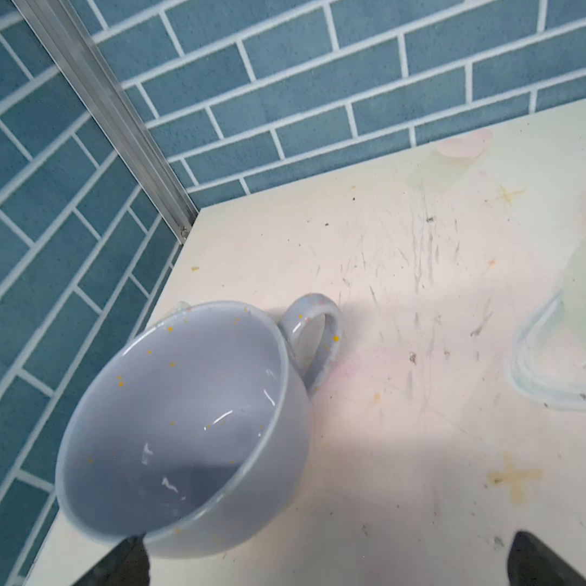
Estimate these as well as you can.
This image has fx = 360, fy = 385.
forward gap from fingertips along the gripper's pointing direction to the lavender cup located at column 178, row 428 = 0.11 metres.
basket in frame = False.
